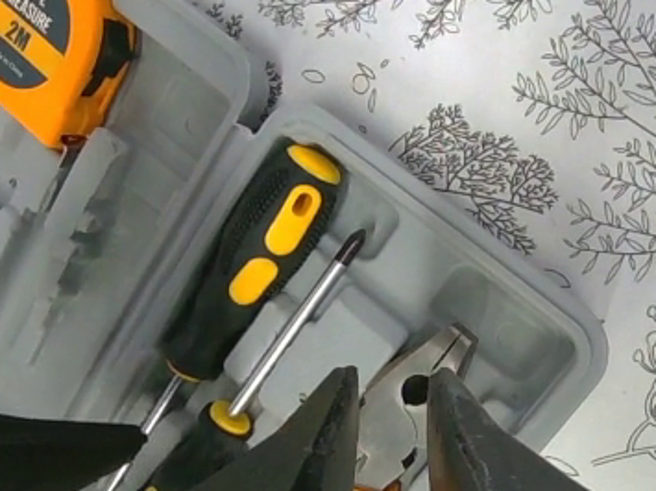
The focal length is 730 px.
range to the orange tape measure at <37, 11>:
244mm
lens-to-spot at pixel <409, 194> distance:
215mm
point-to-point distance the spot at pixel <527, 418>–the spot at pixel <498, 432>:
106mm
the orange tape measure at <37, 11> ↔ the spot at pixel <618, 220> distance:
192mm
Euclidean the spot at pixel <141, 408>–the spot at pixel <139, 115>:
101mm
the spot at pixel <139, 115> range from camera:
257mm
